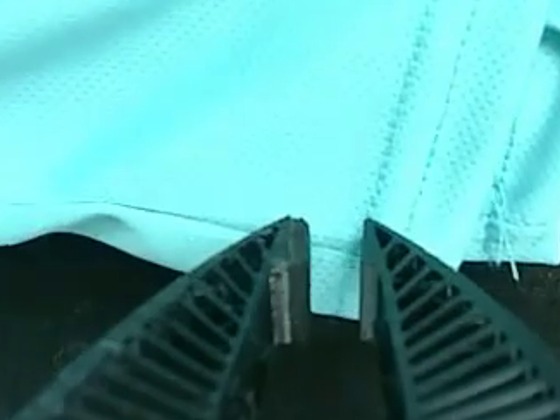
* **closest to lens, point <481, 360> or point <216, 59>:** Point <481, 360>
* **Euclidean distance point <297, 102> to point <471, 135>:** 1.3 inches
* **closer to viewer point <402, 272> vs point <297, 102>:** Point <402, 272>
